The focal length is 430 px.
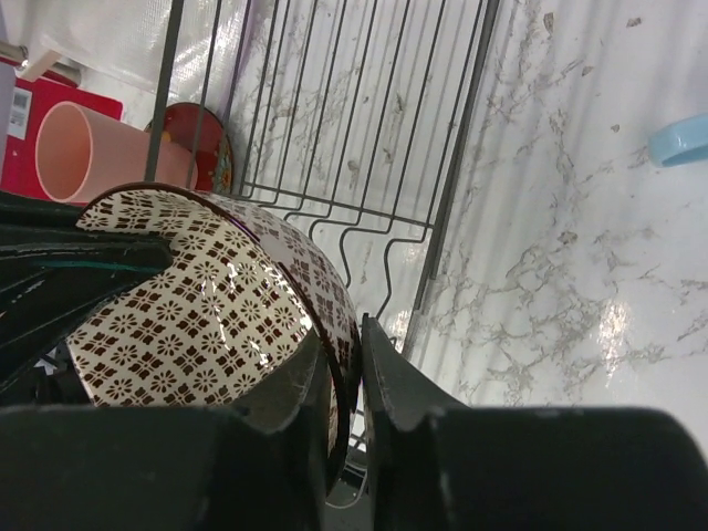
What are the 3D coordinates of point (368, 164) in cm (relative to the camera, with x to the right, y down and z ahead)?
(1.5, -9.2, 39.0)

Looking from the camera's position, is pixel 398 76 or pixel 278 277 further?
pixel 398 76

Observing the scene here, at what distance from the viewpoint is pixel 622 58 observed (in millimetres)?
300

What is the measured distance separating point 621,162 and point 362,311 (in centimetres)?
23.3

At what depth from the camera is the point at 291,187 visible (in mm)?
430

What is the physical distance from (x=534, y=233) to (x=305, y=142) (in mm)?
227

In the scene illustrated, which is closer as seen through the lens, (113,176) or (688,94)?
(688,94)

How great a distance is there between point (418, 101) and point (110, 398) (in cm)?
31.6

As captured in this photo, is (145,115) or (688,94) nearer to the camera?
(688,94)

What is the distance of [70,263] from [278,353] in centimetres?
8.1

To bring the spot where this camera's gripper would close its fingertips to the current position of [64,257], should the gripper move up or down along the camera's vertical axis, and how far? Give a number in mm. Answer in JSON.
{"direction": "up", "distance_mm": 24}

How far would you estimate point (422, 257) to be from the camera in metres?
0.37

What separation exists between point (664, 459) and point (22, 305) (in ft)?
0.53

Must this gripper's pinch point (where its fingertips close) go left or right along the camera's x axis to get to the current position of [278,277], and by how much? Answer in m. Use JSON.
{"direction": "left", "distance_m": 0.027}

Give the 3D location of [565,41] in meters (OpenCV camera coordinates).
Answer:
(0.158, -0.166, 0.316)

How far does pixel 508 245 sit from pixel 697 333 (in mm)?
135

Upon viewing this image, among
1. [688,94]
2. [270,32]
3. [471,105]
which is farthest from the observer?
[270,32]

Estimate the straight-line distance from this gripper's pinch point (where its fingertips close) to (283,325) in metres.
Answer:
0.04

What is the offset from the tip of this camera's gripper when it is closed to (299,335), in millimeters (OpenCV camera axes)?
(-19, 7, 24)

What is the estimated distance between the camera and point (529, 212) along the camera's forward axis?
33.1 cm

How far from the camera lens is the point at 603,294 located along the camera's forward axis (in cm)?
30.9

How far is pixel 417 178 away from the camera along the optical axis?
37.0 cm

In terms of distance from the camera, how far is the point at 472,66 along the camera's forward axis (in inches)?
13.66

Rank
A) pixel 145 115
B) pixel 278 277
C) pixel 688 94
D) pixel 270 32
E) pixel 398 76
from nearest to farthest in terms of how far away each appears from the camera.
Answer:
pixel 278 277, pixel 688 94, pixel 398 76, pixel 270 32, pixel 145 115

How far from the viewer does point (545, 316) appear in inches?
12.88

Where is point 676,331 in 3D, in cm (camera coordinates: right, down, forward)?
(22.0, 4.4, 29.0)

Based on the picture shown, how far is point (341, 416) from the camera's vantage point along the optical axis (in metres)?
0.11
